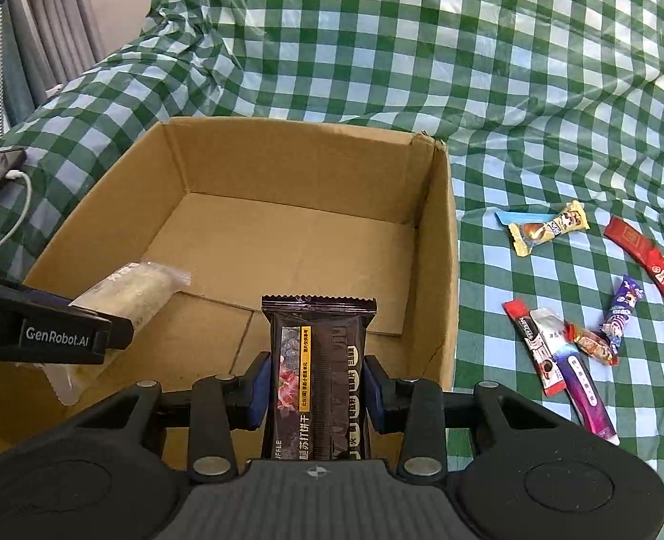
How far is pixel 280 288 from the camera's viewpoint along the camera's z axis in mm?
315

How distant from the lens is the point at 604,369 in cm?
27.3

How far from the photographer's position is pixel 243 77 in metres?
0.53

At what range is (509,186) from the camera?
1.431 feet

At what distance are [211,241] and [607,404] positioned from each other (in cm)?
42.9

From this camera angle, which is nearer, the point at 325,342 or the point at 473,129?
the point at 325,342

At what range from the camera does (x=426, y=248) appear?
0.28 metres

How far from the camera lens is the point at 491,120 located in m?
0.45

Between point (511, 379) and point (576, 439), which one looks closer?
point (576, 439)

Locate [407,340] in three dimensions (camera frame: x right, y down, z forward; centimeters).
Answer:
(5.9, 5.4, 27.0)

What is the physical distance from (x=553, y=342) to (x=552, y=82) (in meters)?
0.39

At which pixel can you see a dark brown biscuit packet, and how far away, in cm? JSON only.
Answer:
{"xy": [316, 365], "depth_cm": 12.8}

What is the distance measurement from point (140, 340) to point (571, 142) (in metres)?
0.63

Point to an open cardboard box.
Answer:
(436, 225)

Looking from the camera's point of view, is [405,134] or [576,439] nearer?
[576,439]

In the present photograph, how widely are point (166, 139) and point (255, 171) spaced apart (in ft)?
0.34

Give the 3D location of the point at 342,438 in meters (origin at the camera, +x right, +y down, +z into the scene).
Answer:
(0.004, 0.056, 0.111)

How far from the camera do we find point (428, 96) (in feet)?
1.58

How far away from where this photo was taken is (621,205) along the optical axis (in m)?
0.41
